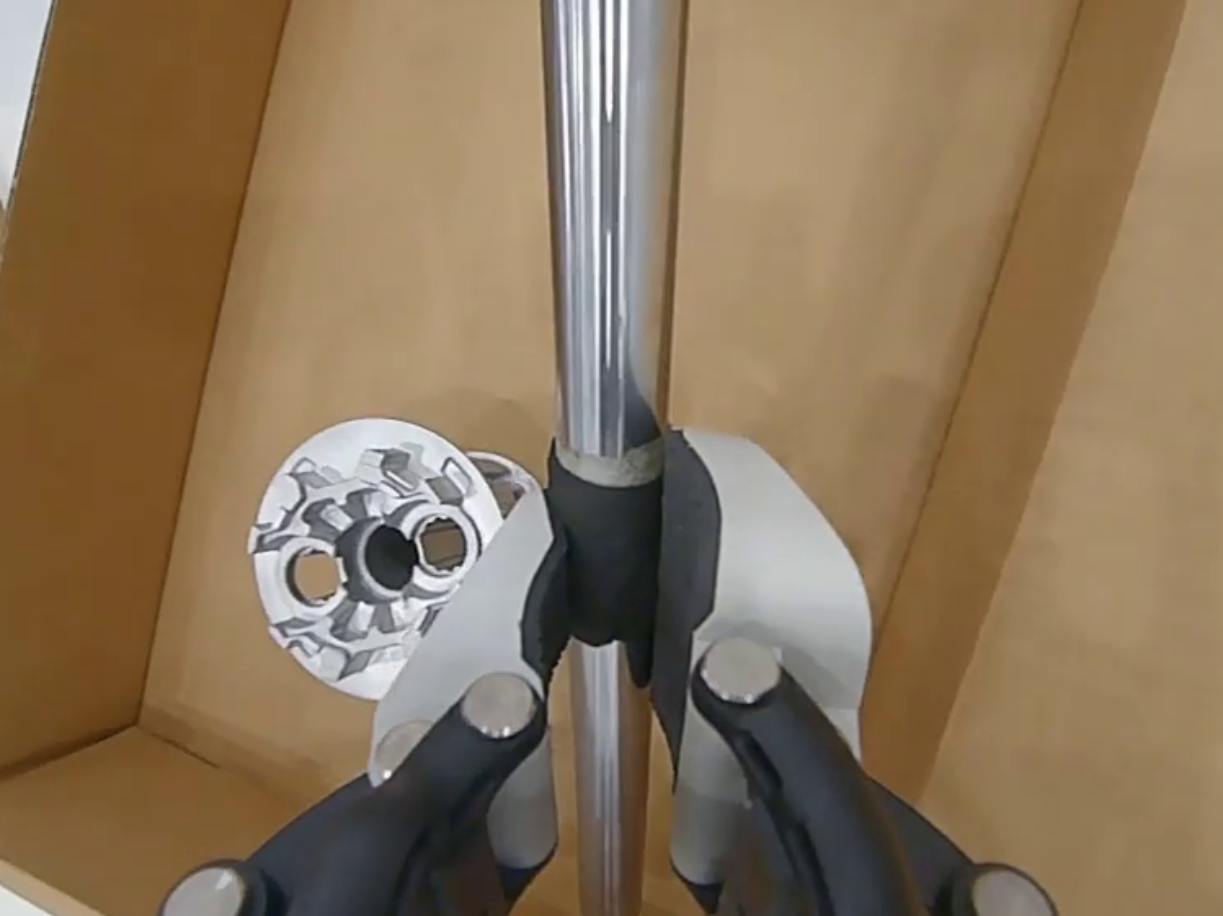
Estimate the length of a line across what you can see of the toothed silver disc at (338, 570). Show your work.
Actual size ≈ 5.3 cm
Edges: (284, 647), (436, 434)
Size in the image = √((436 − 284)² + (647 − 434)²) = 262 px
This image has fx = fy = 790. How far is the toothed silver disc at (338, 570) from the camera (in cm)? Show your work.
Distance = focal length × actual size ÷ size in the image = 790 × 5.3 ÷ 262 = 16.0 cm
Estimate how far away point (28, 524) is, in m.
0.182
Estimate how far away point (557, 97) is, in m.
0.084
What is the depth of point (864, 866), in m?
0.067
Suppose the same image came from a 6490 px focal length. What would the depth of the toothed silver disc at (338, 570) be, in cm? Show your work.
Distance = focal length × actual size ÷ size in the image = 6490 × 5.3 ÷ 262 = 131.3 cm
